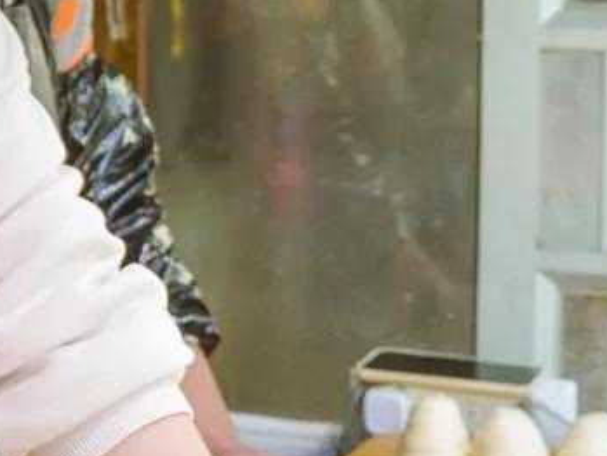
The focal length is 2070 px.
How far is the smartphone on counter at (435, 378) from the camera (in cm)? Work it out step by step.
Edges: (353, 367), (537, 383)
Real size ≈ 20.8 cm
Apparent size = √((537 − 353)² + (383 − 367)²) = 185 px
Distance from the camera = focal length × real size / apparent size = 2070 × 20.8 / 185 = 232.7 cm
